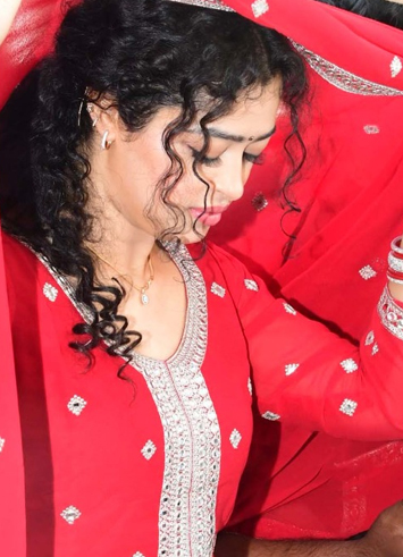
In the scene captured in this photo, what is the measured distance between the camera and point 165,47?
4.25ft

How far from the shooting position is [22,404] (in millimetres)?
1240

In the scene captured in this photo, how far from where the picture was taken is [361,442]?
1.85m

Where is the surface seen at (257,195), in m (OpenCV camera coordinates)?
(0.08, -0.12, 1.74)

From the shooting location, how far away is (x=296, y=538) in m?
1.86

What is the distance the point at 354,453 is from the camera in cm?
185

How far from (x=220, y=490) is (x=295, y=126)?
52 cm

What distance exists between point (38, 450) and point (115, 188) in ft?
1.09

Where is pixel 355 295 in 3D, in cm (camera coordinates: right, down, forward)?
(24, 3, 179)

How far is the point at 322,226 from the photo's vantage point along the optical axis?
5.77 ft

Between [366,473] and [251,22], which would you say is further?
[366,473]

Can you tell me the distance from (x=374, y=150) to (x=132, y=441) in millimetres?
624

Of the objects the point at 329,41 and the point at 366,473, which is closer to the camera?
the point at 329,41

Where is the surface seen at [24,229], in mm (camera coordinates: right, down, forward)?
(-211, -58, 1362)

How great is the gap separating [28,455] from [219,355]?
32cm

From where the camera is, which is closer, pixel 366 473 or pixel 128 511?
pixel 128 511

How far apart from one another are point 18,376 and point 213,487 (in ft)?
0.99

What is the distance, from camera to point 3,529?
1092 mm

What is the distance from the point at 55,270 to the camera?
1.34m

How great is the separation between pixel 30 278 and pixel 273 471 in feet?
2.26

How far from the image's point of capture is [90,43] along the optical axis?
1329 mm
